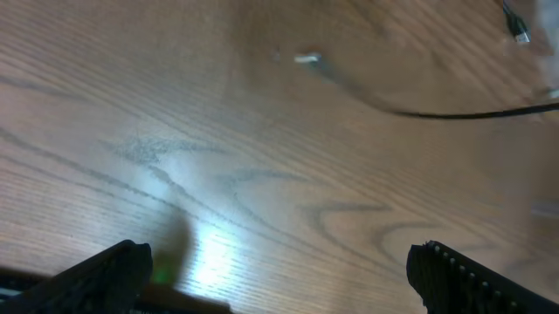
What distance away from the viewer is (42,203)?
0.947 feet

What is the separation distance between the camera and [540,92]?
1.208ft

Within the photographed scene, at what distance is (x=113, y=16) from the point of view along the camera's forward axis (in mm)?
263

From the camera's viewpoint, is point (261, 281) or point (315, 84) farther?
point (261, 281)

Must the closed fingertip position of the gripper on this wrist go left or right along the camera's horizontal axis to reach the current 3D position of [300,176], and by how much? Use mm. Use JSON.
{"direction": "right", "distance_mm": 22}

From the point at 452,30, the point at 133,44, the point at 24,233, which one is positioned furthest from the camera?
the point at 452,30

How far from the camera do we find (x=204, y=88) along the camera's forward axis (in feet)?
0.957

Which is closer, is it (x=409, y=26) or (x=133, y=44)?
(x=133, y=44)

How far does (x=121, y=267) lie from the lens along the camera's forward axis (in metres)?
0.085

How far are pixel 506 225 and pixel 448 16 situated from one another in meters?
0.308

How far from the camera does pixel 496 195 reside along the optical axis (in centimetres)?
39.4

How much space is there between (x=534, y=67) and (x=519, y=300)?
0.427m

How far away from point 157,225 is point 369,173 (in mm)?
256

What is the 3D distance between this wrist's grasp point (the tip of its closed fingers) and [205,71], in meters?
0.241

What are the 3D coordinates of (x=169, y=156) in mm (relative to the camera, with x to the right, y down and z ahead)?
(-120, -1, 301)

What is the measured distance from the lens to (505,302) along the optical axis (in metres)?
0.062

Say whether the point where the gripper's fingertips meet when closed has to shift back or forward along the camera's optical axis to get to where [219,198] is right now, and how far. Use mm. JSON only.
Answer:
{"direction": "forward", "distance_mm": 226}

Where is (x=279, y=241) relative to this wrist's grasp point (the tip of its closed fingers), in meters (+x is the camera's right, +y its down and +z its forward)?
(-0.002, 0.069, 0.253)

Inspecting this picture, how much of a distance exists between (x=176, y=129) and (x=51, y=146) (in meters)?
0.122

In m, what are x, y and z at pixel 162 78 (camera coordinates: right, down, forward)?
(-0.120, -0.079, 0.283)

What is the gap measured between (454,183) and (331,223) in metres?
0.176

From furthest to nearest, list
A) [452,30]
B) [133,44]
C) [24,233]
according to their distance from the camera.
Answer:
[452,30], [24,233], [133,44]

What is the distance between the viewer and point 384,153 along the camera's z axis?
0.347 metres

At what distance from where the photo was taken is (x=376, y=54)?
31.7cm

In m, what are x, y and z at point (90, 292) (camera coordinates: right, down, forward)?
(-0.049, 0.035, 0.072)

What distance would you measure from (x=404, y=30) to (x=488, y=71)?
12.7 centimetres

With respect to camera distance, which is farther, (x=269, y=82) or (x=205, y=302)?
(x=205, y=302)
